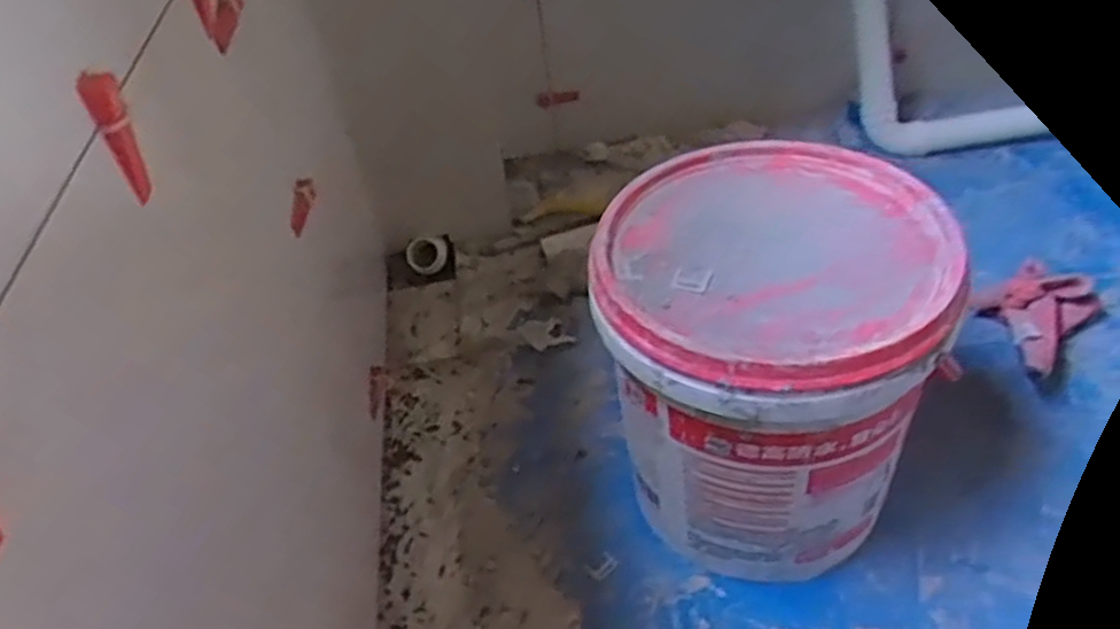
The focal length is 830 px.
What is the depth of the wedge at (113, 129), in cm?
48.4
